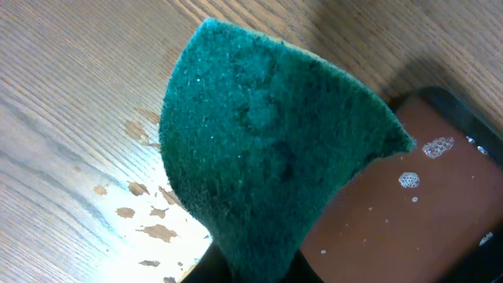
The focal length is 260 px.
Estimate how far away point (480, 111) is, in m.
0.26
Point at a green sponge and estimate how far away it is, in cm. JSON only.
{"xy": [277, 126], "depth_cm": 6.5}
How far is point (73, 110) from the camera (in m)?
0.27
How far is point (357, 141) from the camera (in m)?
0.07
